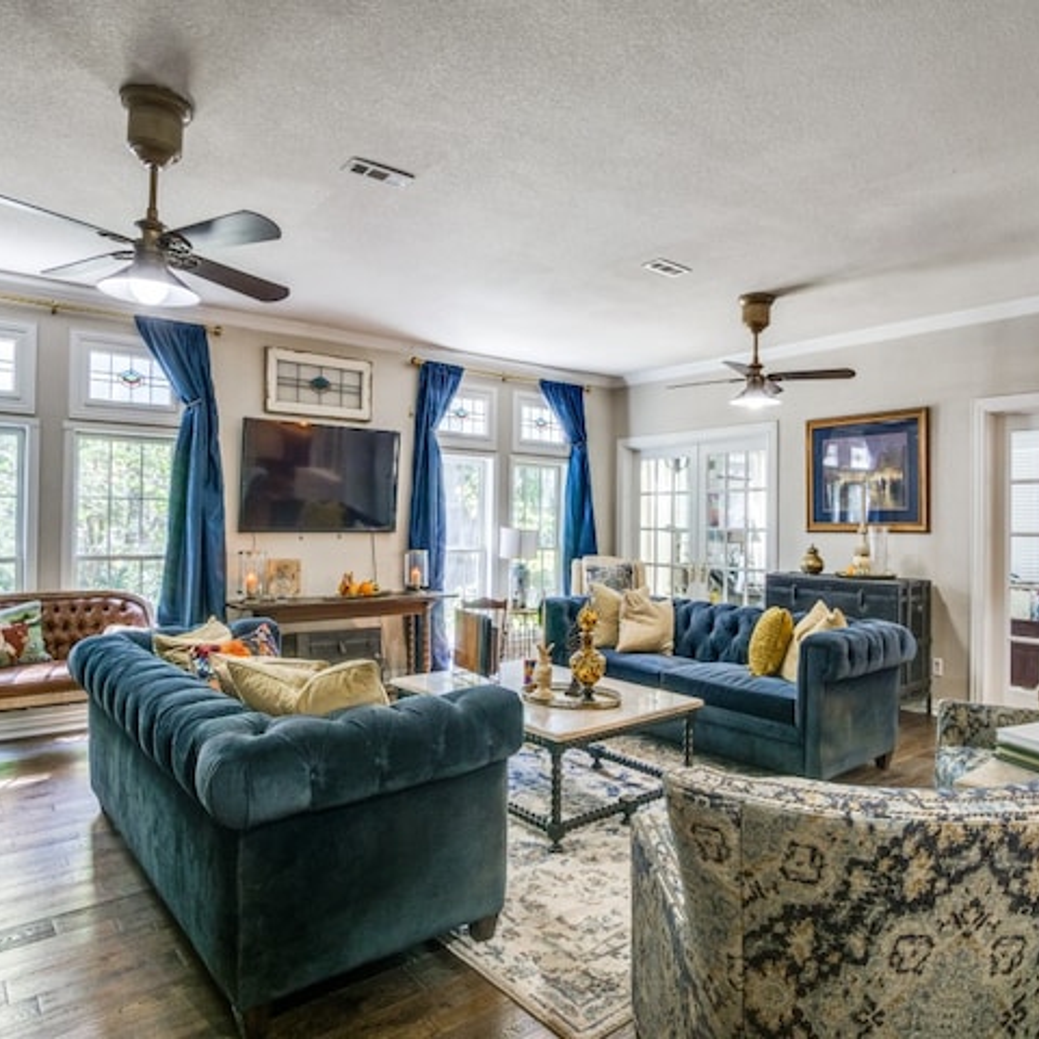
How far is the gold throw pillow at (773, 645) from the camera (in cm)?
421.9
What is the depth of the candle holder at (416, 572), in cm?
608.6
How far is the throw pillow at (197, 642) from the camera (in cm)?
316.0
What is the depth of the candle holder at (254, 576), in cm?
546.9
